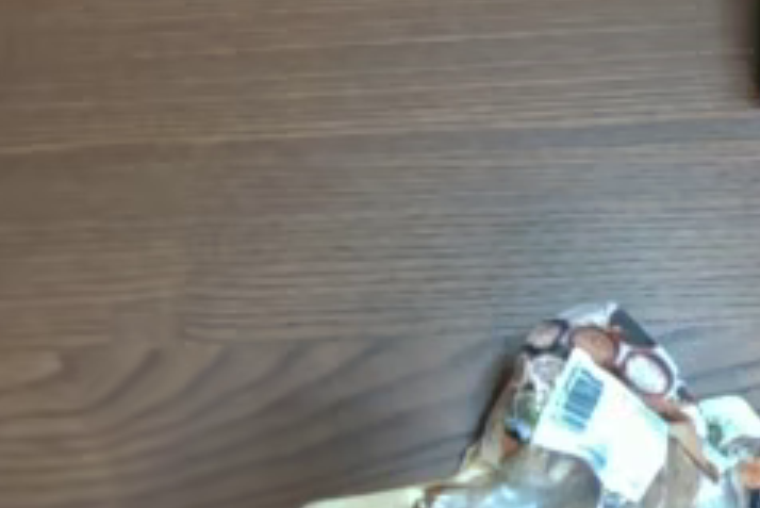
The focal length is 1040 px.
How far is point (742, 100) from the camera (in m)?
0.469
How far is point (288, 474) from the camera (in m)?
0.428
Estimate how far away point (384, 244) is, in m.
0.449
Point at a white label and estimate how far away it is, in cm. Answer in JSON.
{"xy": [595, 426], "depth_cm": 40.5}
